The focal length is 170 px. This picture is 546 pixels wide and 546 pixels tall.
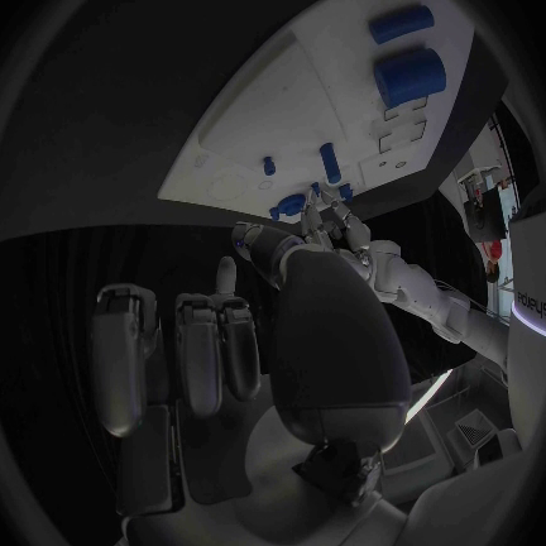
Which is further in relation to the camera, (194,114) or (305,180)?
(305,180)

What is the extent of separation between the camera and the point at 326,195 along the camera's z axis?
0.325 metres

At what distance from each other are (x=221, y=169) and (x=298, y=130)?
101 mm

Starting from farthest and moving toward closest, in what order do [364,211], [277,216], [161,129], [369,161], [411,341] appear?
[411,341] > [364,211] > [277,216] > [369,161] > [161,129]

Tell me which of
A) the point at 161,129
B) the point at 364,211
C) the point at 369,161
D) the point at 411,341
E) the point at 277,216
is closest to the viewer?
the point at 161,129

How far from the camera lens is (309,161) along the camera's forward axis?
20.4 cm

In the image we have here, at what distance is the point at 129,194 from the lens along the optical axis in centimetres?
16.2

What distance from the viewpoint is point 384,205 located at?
0.556 meters

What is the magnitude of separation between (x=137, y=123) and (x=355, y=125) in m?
0.230

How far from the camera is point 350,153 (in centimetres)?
22.0

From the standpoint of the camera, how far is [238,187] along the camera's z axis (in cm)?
24.3

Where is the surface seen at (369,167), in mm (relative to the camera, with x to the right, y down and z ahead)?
(174, -150, 256)

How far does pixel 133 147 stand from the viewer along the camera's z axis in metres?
0.112

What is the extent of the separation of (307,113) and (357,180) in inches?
8.87

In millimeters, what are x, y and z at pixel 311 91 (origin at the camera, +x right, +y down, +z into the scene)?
(32, -115, 105)

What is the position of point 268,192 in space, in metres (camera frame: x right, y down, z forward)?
(-0.007, -0.113, 0.287)

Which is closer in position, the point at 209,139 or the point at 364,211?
the point at 209,139

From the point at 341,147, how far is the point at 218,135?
15.1 cm

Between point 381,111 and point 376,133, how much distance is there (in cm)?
2.5

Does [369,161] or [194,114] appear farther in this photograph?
[369,161]

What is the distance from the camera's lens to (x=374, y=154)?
0.748 feet

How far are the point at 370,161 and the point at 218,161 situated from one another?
0.239m

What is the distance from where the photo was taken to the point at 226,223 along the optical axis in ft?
1.202
